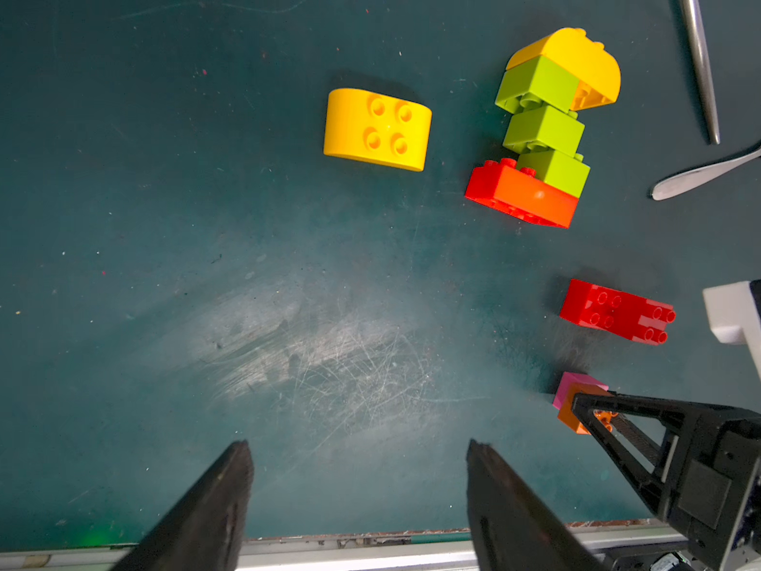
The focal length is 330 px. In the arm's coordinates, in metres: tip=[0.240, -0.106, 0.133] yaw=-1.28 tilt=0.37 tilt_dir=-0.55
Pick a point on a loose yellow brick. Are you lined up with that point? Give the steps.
Loose yellow brick: at (377, 130)
Spot straight below the gripper: (309, 318)
Gap right in the image ≈ 0.040 m
Gap up in the image ≈ 0.105 m
Image right, in the arm's axes = (cos(yaw), sin(yaw)) = (cos(-1.28), sin(-1.28)) = (0.287, -0.958)
Image up, in the arm's axes = (-sin(yaw), cos(yaw)) = (0.958, 0.287)
Move = gap right × image right + gap up × image up = 0.040 × (0.287, -0.958) + 0.105 × (0.958, 0.287) = (0.112, -0.008) m
New position = tip + move = (0.240, -0.106) + (0.112, -0.008) = (0.352, -0.114) m
Length of the move = √(0.112² + (-0.008)²) = 0.112 m
Lined up (within 0.02 m)? 0.112 ≥ 0.02, so no
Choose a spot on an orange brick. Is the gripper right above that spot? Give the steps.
Orange brick: at (574, 422)
Spot straight below the gripper: (309, 318)
Gap right in the image ≈ 0.205 m
Gap up in the image ≈ -0.095 m
Image right, in the arm's axes = (cos(yaw), sin(yaw)) = (cos(-1.28), sin(-1.28)) = (0.287, -0.958)
Image up, in the arm's axes = (-sin(yaw), cos(yaw)) = (0.958, 0.287)
Move = gap right × image right + gap up × image up = 0.205 × (0.287, -0.958) + (-0.095) × (0.958, 0.287) = (-0.032, -0.224) m
New position = tip + move = (0.240, -0.106) + (-0.032, -0.224) = (0.208, -0.330) m
Length of the move = √((-0.032)² + (-0.224)²) = 0.226 m
Lined up (within 0.02 m)? 0.226 ≥ 0.02, so no
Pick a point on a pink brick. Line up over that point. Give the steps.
Pink brick: at (565, 387)
Spot straight below the gripper: (309, 318)
Gap right in the image ≈ 0.215 m
Gap up in the image ≈ -0.078 m
Image right, in the arm's axes = (cos(yaw), sin(yaw)) = (cos(-1.28), sin(-1.28)) = (0.287, -0.958)
Image up, in the arm's axes = (-sin(yaw), cos(yaw)) = (0.958, 0.287)
Move = gap right × image right + gap up × image up = 0.215 × (0.287, -0.958) + (-0.078) × (0.958, 0.287) = (-0.013, -0.228) m
New position = tip + move = (0.240, -0.106) + (-0.013, -0.228) = (0.227, -0.334) m
Length of the move = √((-0.013)² + (-0.228)²) = 0.228 m
Lined up already (within 0.02 m)? 0.228 ≥ 0.02, so no
